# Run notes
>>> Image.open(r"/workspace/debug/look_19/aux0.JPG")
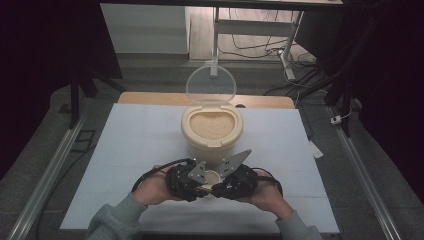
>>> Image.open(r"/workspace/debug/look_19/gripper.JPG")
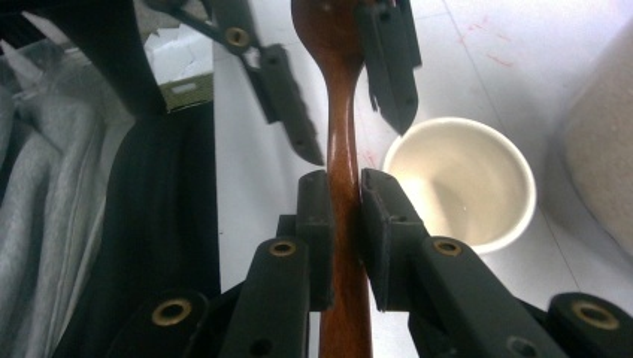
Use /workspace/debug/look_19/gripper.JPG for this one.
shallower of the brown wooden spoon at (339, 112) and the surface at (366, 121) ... the brown wooden spoon at (339, 112)
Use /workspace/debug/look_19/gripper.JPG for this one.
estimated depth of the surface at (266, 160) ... 0.228 m
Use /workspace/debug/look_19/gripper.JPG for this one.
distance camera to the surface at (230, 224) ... 0.213 m
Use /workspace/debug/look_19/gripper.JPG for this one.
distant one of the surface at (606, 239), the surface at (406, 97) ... the surface at (606, 239)
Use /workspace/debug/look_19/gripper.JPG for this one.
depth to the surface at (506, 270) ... 0.185 m
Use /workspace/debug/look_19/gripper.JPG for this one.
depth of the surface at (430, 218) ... 0.197 m
